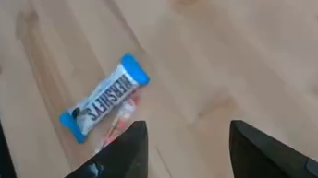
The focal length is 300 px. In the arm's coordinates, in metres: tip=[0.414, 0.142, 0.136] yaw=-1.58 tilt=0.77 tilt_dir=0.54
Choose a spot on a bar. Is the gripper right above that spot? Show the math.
Bar: at (105, 100)
Where the gripper would land: (263, 154)
Gap right in the picture ~ -0.131 m
Gap up in the picture ~ 0.051 m
Picture right, in the arm's axes = (cos(yaw), sin(yaw)) = (cos(-1.58), sin(-1.58)) = (-0.009, -1.000)
Picture up, in the arm's axes = (-sin(yaw), cos(yaw)) = (1.000, -0.009)
Move = gap right * picture right + gap up * picture up = -0.131 * (-0.009, -1.000) + 0.051 * (1.000, -0.009) = (0.052, 0.131) m
New position = tip + move = (0.414, 0.142) + (0.052, 0.131) = (0.466, 0.273) m
Length of the move = sqrt(0.052**2 + 0.131**2) = 0.141 m
Lined up (within 0.02 m)? 0.141 >= 0.02, so no
